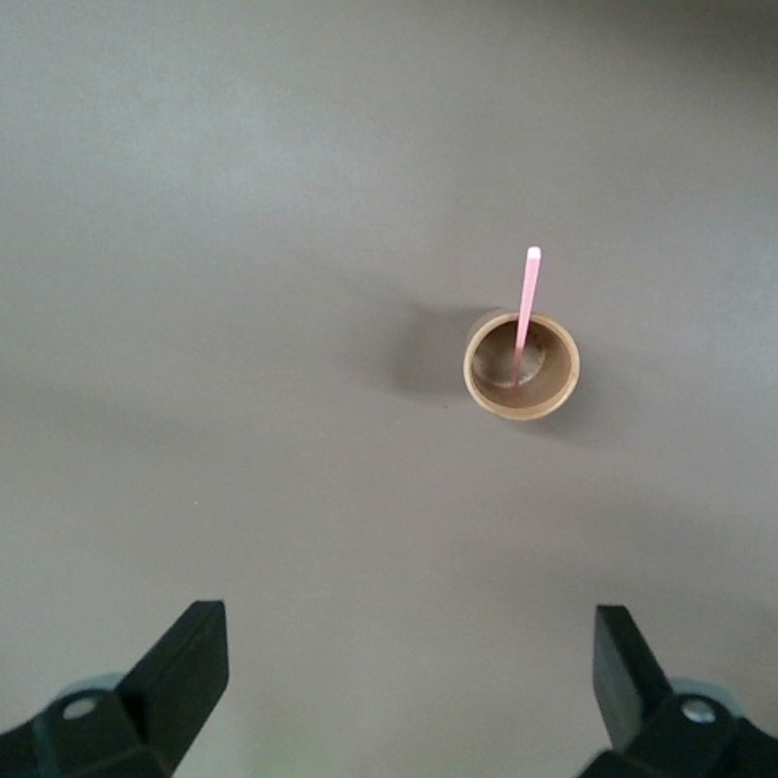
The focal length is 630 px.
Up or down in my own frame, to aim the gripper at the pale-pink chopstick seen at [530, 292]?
up
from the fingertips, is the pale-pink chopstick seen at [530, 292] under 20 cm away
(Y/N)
N
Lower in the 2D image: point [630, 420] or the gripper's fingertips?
the gripper's fingertips
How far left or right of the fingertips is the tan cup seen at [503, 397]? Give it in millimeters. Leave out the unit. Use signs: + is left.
-51
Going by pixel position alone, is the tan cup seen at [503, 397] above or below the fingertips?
above
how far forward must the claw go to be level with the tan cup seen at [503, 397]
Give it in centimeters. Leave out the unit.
35.4
